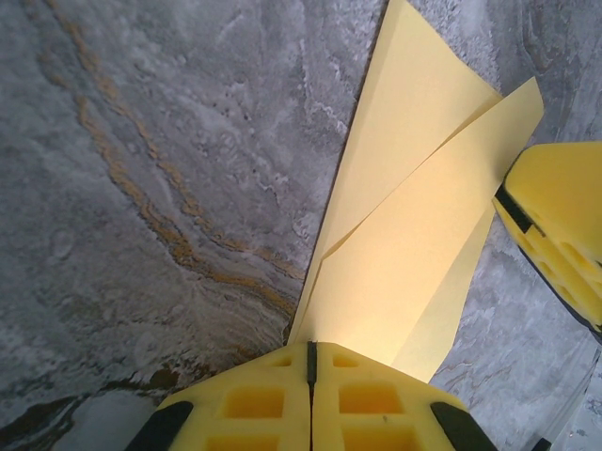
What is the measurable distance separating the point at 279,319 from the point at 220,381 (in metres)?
0.020

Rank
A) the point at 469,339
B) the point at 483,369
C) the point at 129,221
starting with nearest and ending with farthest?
1. the point at 129,221
2. the point at 469,339
3. the point at 483,369

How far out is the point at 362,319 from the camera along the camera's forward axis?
0.349 ft

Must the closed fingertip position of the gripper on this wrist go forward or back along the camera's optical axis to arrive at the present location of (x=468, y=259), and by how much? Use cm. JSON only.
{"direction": "forward", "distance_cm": 4.8}

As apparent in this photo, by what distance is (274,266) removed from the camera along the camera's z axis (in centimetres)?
7.9

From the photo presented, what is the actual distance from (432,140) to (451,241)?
0.041m

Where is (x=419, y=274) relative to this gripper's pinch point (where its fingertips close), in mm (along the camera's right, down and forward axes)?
(35, -19, 26)

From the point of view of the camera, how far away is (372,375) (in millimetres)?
72

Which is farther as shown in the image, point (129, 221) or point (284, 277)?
point (284, 277)

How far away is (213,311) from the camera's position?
0.236ft

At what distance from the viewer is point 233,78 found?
0.199ft

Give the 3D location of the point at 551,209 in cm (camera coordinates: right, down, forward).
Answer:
(7.0, -0.5, 10.5)

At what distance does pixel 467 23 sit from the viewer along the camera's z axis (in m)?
0.097

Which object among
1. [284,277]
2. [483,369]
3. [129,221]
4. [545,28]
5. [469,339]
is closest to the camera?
[129,221]

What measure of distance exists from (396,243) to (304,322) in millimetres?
36

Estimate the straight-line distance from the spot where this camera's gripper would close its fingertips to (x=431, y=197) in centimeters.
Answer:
5.9

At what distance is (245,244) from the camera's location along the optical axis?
2.85 inches

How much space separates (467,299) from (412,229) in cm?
6.4

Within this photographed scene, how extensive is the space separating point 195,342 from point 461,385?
0.520ft

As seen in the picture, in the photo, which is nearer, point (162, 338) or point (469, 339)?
point (162, 338)

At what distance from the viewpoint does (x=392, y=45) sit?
81 mm

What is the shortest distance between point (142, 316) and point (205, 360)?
0.018 metres

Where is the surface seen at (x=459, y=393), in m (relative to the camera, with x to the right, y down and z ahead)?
(0.077, 0.084, 0.183)

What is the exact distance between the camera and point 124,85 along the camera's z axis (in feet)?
0.167

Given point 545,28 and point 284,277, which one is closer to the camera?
point 284,277

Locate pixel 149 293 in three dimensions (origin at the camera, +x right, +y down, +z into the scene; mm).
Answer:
(-27, 11, 62)

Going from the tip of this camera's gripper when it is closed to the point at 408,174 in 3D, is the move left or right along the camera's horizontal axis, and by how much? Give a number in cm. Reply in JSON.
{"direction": "right", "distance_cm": 2.6}
